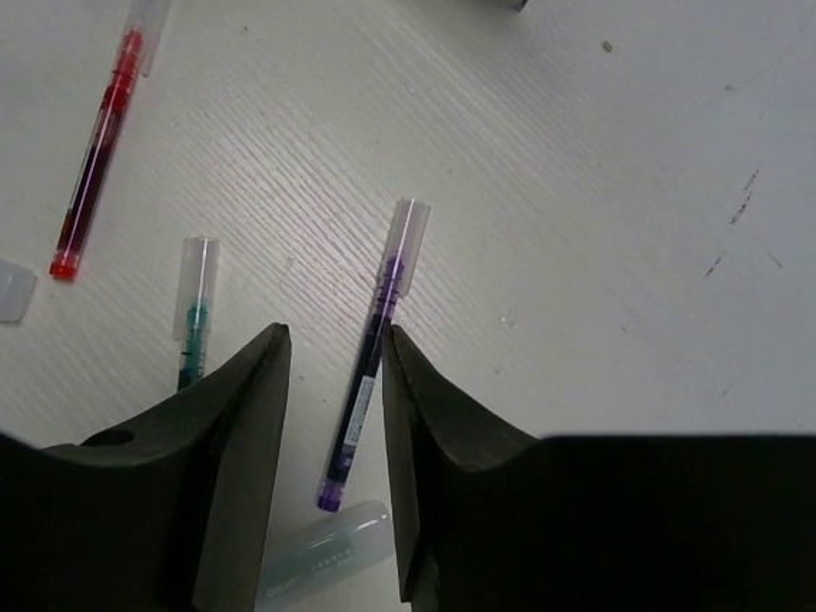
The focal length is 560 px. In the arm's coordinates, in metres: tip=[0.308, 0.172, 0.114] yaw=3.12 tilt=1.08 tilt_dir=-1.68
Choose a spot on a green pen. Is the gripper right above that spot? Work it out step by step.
Green pen: at (196, 311)
Where the gripper would land: (306, 354)
Error right in the picture: about -0.047 m
Error up in the picture: about 0.017 m
Picture right, in the arm's axes = (cos(yaw), sin(yaw)) = (cos(3.12), sin(3.12)) = (-1.000, 0.022)
Picture up, in the arm's axes = (-sin(yaw), cos(yaw)) = (-0.022, -1.000)
Move = error right * picture right + error up * picture up = -0.047 * (-1.000, 0.022) + 0.017 * (-0.022, -1.000) = (0.047, -0.018) m
Target = tip + move = (0.308, 0.172) + (0.047, -0.018) = (0.355, 0.154) m
Length of the move = sqrt(0.047^2 + (-0.018)^2) = 0.050 m
Lined up (within 0.02 m)? 0.050 >= 0.02, so no
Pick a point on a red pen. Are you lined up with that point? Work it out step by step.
Red pen: at (100, 169)
Where the gripper would land: (306, 354)
Error right in the picture: about -0.091 m
Error up in the picture: about 0.077 m
Picture right, in the arm's axes = (cos(yaw), sin(yaw)) = (cos(3.12), sin(3.12)) = (-1.000, 0.022)
Picture up, in the arm's axes = (-sin(yaw), cos(yaw)) = (-0.022, -1.000)
Move = error right * picture right + error up * picture up = -0.091 * (-1.000, 0.022) + 0.077 * (-0.022, -1.000) = (0.089, -0.079) m
Target = tip + move = (0.308, 0.172) + (0.089, -0.079) = (0.397, 0.093) m
Length of the move = sqrt(0.089^2 + (-0.079)^2) = 0.119 m
Lined up (within 0.02 m)? 0.119 >= 0.02, so no
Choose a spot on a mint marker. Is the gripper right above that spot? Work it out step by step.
Mint marker: at (322, 549)
Where the gripper would land: (306, 354)
Error right in the picture: about 0.009 m
Error up in the picture: about -0.081 m
Picture right, in the arm's axes = (cos(yaw), sin(yaw)) = (cos(3.12), sin(3.12)) = (-1.000, 0.022)
Picture up, in the arm's axes = (-sin(yaw), cos(yaw)) = (-0.022, -1.000)
Move = error right * picture right + error up * picture up = 0.009 * (-1.000, 0.022) + (-0.081) * (-0.022, -1.000) = (-0.007, 0.081) m
Target = tip + move = (0.308, 0.172) + (-0.007, 0.081) = (0.301, 0.253) m
Length of the move = sqrt((-0.007)^2 + 0.081^2) = 0.081 m
Lined up (within 0.02 m)? 0.081 >= 0.02, so no
